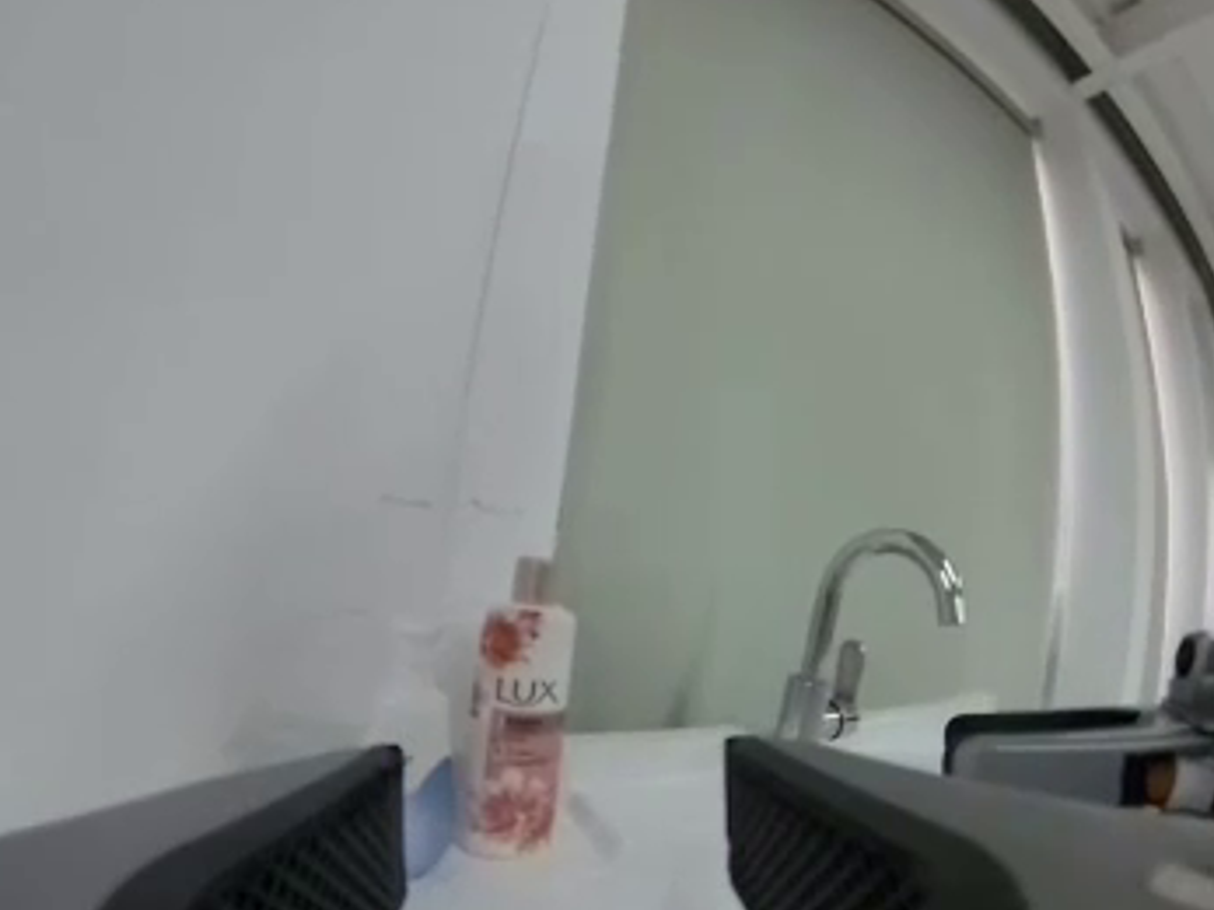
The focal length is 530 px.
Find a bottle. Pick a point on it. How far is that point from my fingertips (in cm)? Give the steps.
Where the fingertips would meet: pixel (592, 739), depth ≈ 11.0 cm
Bottle: pixel (516, 757), depth ≈ 33.2 cm
Ahead = object depth - fingertip depth = 33.2 - 11.0 = 22.2 cm
Right of the fingertips ≈ -3.5 cm
Down from the fingertips ≈ 12.2 cm
Total distance = √(ahead² + right² + down²) = √(22.2² + (-3.5)² + 12.2²) = 25.6 cm
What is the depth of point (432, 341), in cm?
42.4
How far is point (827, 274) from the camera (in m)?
0.778
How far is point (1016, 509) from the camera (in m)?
0.946
